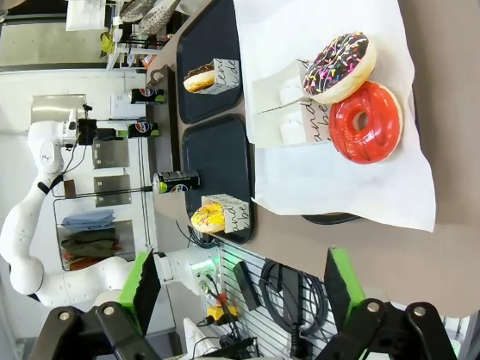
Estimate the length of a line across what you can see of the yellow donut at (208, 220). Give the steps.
Physical span ≈ 5.2 cm
Opposite edges: (205, 206), (211, 232)
Apparent span = √((211 − 205)² + (232 − 206)²) = 27 px
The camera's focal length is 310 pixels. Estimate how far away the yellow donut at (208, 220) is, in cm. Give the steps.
Distance = focal length × physical span ÷ apparent span = 310 × 5.2 ÷ 27 = 59.7 cm
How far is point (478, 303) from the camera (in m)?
0.215
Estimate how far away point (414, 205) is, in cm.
26.3
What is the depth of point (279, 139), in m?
0.425
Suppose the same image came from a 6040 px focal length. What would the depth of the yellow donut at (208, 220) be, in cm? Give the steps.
Distance = focal length × physical span ÷ apparent span = 6040 × 5.2 ÷ 27 = 1163.3 cm
